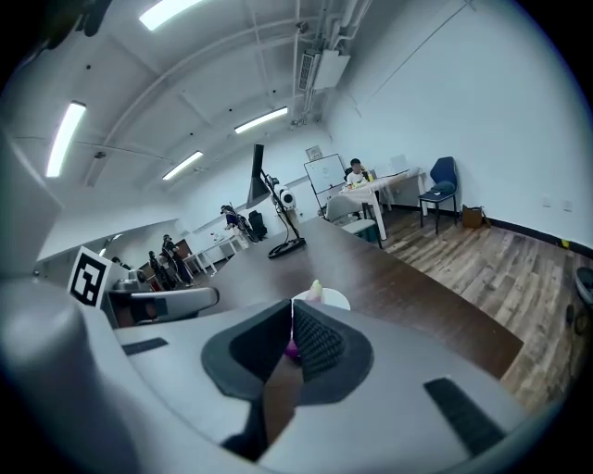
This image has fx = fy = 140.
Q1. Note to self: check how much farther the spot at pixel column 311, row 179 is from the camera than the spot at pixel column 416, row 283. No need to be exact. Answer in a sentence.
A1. The gap is 3.5 meters.

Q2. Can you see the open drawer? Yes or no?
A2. no

